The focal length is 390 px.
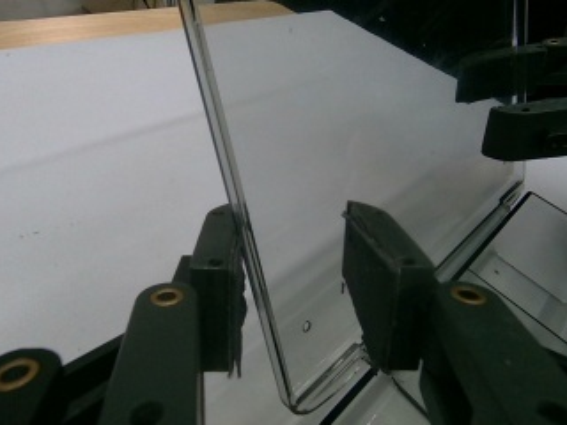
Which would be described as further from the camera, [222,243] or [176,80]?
[176,80]

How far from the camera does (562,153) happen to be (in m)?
0.17

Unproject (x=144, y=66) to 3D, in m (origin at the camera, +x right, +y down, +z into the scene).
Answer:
(-0.109, -0.114, 0.292)

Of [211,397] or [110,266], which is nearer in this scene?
[211,397]

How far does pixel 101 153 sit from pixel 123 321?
0.354 feet

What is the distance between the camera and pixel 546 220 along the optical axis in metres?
0.21

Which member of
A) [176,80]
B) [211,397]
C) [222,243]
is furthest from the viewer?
[176,80]

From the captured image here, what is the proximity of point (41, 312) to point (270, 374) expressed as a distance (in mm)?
93

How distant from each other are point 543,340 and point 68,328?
0.22 meters

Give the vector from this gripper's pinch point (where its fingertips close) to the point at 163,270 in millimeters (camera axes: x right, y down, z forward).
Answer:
(-55, 19, 57)

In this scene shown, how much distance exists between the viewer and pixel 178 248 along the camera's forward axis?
0.18 m

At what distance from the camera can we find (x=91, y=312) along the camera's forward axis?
0.15m

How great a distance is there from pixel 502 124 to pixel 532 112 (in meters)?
0.01

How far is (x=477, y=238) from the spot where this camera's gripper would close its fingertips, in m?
0.10

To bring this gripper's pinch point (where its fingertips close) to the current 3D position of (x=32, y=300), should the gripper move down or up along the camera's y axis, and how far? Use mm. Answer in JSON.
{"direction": "down", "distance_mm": 27}

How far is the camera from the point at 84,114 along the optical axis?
233 mm

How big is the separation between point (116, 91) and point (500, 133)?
23.2cm

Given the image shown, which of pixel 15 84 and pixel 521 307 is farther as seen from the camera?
pixel 15 84

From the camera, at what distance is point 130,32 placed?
1.188ft

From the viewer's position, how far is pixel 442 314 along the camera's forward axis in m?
0.07

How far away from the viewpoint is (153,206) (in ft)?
0.64

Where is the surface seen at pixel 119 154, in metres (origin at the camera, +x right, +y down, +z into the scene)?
(-0.095, -0.033, 0.216)

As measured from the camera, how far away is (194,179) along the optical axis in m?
0.22

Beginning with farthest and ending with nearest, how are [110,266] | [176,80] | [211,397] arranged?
[176,80] > [110,266] > [211,397]

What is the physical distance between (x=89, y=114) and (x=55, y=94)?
0.099ft

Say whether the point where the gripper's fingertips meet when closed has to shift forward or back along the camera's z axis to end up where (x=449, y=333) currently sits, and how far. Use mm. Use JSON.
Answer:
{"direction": "back", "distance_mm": 52}

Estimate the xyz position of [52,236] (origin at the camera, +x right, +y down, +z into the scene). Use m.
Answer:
(-0.106, 0.011, 0.167)
